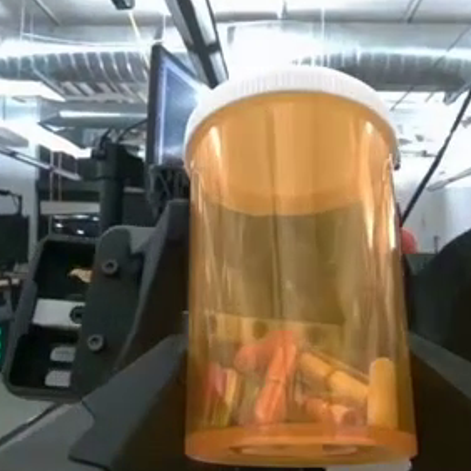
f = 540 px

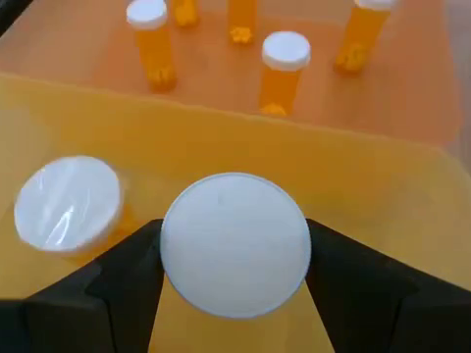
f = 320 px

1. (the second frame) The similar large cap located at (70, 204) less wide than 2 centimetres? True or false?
false
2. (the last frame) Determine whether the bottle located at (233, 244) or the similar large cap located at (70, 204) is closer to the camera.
the bottle
